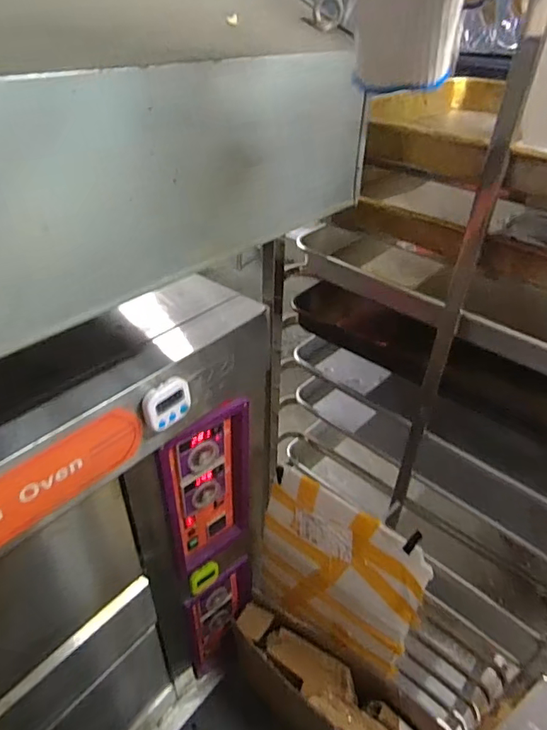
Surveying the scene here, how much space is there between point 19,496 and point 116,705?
131.3 cm

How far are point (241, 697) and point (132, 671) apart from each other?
1.151 ft

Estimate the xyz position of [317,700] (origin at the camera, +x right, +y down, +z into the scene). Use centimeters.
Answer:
(10.5, 79.1, 113.9)

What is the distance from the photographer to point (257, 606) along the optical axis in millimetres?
1248

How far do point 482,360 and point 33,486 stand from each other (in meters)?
0.600

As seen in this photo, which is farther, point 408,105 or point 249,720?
point 249,720

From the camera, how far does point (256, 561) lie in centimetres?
120.7

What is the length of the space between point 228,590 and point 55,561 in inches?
17.29

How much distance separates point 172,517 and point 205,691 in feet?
3.017

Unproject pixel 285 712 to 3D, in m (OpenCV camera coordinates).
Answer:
(0.037, 1.044, 1.455)

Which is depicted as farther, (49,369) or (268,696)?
(268,696)

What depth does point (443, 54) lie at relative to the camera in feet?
1.025

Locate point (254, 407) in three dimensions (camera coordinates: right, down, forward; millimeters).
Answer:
(-34, 78, 887)

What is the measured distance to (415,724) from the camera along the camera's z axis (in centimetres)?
108.8

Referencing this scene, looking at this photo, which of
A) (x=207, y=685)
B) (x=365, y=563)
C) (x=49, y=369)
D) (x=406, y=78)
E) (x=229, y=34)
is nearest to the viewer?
(x=406, y=78)

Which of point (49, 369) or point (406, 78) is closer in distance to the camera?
point (406, 78)

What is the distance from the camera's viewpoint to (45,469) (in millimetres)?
562

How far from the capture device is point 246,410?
85.0 centimetres

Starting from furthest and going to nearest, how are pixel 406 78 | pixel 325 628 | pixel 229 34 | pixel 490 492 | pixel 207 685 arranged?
pixel 207 685 > pixel 325 628 > pixel 490 492 > pixel 229 34 > pixel 406 78

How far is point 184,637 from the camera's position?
3.777 ft

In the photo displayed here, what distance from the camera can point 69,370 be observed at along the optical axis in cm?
77.1

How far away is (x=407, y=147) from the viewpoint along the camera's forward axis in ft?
1.747

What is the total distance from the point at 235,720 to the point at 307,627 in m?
0.570
